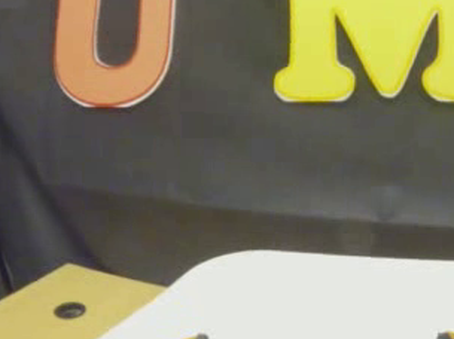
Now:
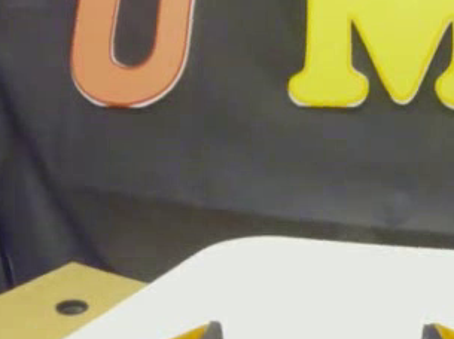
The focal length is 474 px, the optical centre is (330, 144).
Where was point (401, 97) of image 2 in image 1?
[387, 90]
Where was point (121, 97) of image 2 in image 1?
[106, 97]
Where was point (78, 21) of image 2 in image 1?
[59, 21]
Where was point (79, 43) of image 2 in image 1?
[62, 44]
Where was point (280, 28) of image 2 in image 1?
[263, 24]
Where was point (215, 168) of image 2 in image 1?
[204, 166]
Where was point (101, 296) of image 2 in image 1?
[99, 299]
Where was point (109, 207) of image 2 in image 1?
[101, 207]
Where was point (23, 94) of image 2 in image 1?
[8, 97]
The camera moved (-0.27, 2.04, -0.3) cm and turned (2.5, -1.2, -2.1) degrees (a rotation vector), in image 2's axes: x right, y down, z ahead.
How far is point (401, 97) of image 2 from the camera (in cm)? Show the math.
Same point in image 1: (387, 90)
Lens distortion: too large to triangulate
Estimated depth ≈ 60.3 cm
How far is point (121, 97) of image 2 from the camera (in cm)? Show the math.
Same point in image 1: (106, 97)
Lens distortion: too large to triangulate
Estimated depth ≈ 75.6 cm
